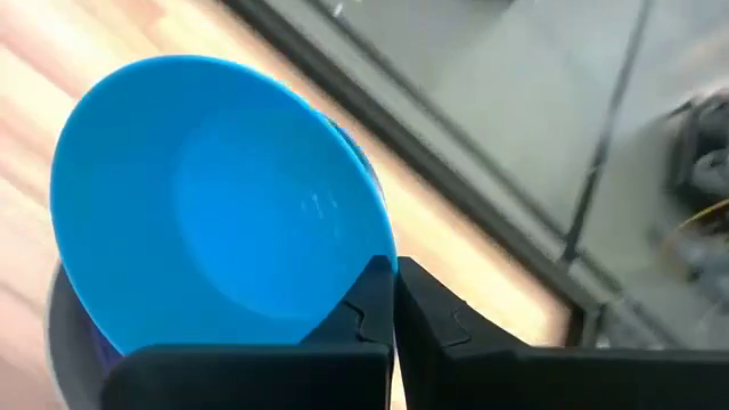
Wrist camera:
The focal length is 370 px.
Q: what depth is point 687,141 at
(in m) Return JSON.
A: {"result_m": 2.54}
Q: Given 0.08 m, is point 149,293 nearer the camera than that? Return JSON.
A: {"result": false}
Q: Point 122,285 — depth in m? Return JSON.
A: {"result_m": 0.13}
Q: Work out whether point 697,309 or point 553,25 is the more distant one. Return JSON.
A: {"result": "point 553,25"}
